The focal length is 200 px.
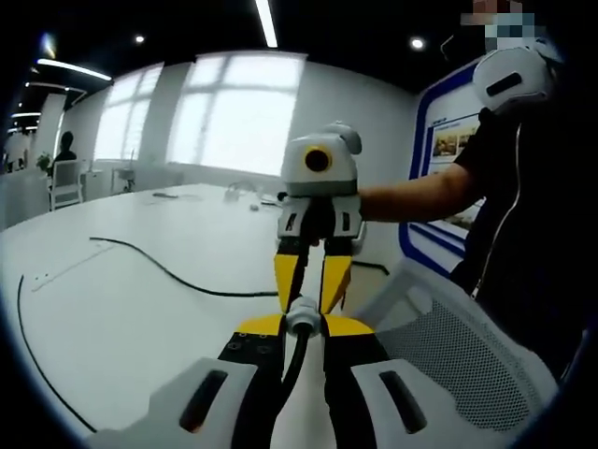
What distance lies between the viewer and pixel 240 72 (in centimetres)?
200.6

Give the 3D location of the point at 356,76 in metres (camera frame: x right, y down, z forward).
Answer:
(0.722, -1.994, 2.000)

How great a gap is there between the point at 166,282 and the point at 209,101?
2744 mm

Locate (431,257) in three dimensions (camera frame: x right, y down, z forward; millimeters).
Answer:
(1250, 301, 1608)

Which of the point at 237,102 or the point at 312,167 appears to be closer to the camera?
the point at 312,167

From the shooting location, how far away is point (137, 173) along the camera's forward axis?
2.27 m

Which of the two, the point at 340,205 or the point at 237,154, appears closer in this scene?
the point at 340,205

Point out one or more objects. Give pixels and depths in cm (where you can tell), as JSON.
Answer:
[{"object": "cable", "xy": [294, 365]}, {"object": "mesh office chair", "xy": [458, 365]}, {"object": "gland", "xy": [305, 318], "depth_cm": 11.1}]

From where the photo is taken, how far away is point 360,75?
2.00 metres

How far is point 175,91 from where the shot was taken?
2.01 meters

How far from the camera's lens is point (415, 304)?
0.791 ft

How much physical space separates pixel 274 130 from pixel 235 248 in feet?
6.83

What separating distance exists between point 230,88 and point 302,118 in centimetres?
111.5

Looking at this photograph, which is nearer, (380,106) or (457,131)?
(457,131)

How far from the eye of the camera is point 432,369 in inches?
6.06

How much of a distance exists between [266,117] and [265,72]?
707 millimetres

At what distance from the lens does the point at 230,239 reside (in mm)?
596

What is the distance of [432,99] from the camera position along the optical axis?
170.9 centimetres
